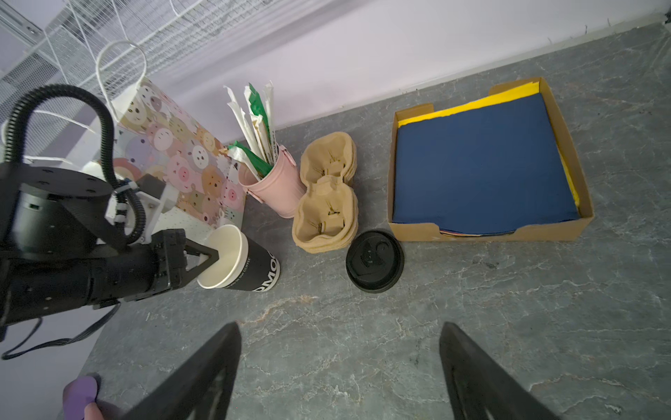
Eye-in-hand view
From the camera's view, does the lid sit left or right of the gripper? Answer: right
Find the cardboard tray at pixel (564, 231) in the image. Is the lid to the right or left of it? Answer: left
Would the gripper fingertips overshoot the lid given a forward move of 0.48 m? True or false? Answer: true
